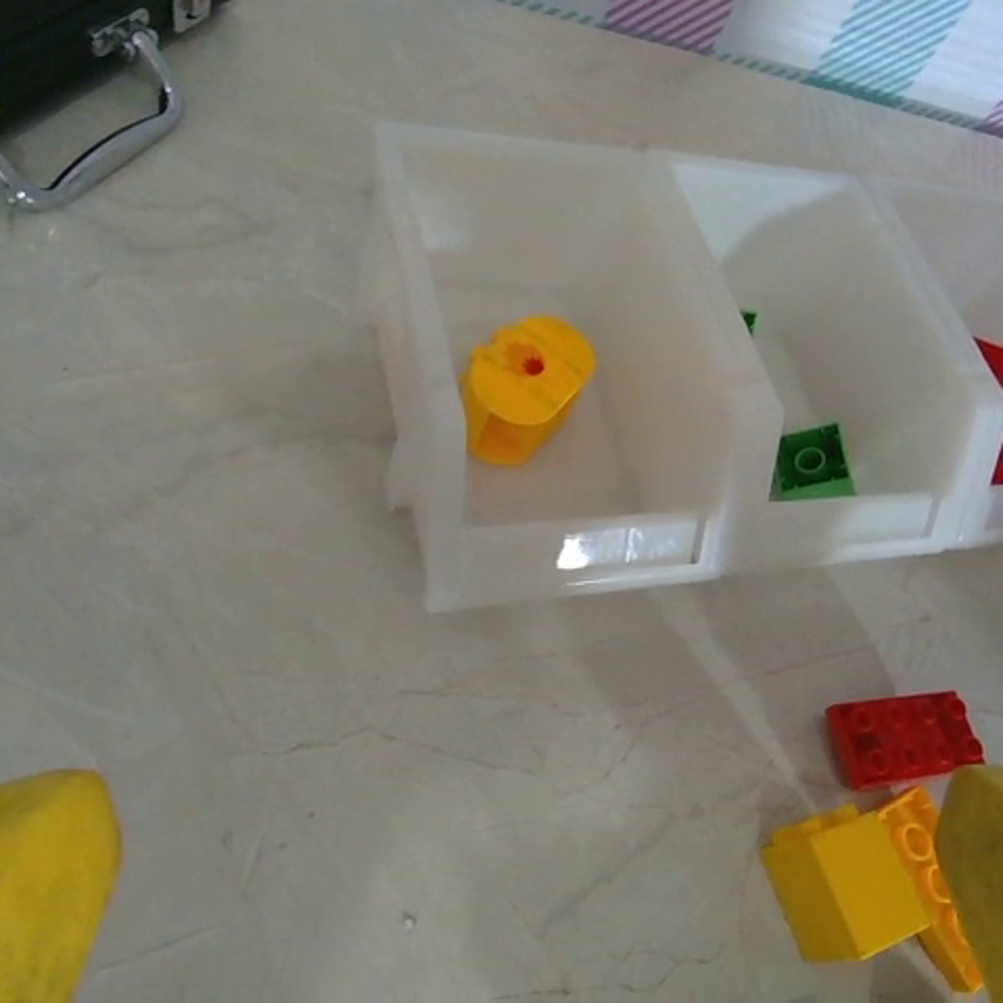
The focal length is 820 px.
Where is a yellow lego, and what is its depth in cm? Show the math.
Location: (838, 876)
Edge pixels: (785, 910), (899, 859)
Apparent span = sqrt((899 - 785)^2 + (910 - 859)^2) = 125 px
Actual span ≈ 4.3 cm
Depth = focal length * actual span / apparent span = 820 * 4.3 / 125 = 28.2 cm
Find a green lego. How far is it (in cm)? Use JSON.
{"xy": [811, 458], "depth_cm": 37.8}
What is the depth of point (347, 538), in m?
0.309
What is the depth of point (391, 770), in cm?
27.2
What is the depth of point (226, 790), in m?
0.254
